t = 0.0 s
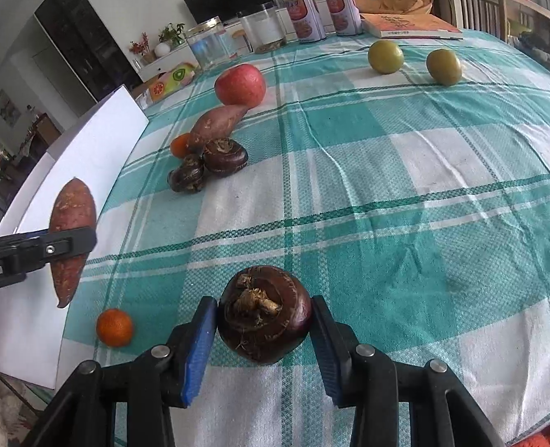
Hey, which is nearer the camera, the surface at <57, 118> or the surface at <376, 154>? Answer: the surface at <376, 154>
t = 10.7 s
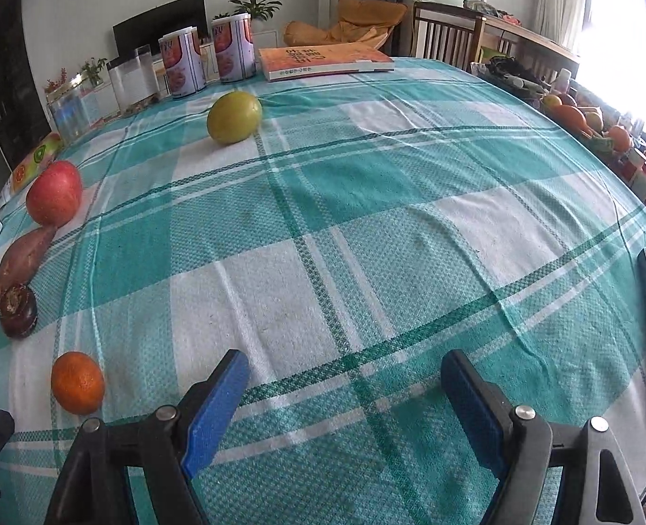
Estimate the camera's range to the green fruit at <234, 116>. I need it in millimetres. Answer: ~218 millimeters
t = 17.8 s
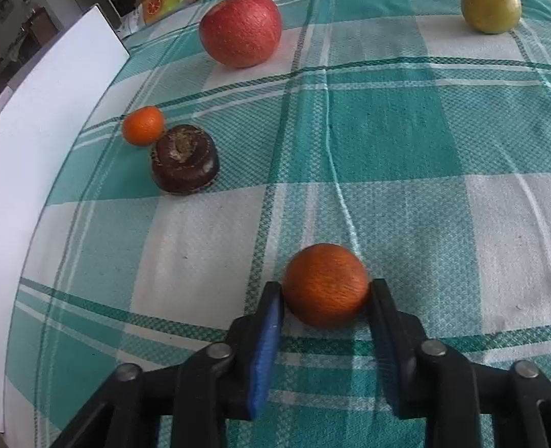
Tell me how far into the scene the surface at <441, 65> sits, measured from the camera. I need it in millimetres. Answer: ~167 millimeters
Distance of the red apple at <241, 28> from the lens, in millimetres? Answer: ~194 millimeters
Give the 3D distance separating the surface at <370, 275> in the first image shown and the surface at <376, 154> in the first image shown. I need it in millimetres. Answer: ~108 millimeters
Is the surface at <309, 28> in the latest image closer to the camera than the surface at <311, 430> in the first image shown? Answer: no
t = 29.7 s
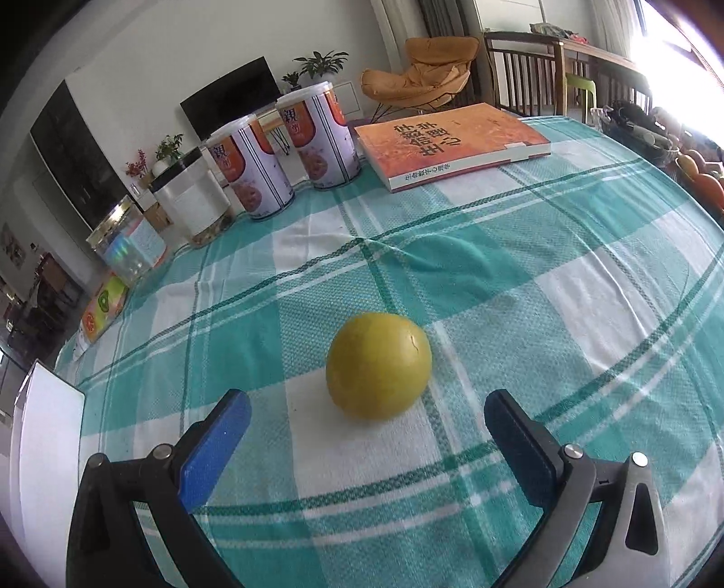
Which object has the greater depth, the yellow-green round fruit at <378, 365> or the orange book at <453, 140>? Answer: the orange book
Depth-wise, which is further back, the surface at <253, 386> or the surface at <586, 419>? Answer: the surface at <253, 386>
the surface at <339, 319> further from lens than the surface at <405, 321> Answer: yes
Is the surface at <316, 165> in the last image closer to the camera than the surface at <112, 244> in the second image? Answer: no
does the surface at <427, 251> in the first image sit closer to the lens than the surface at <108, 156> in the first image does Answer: yes
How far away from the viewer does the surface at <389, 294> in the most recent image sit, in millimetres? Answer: ~184 millimeters
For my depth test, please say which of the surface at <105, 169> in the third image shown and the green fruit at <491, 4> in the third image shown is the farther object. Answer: the surface at <105, 169> in the third image shown
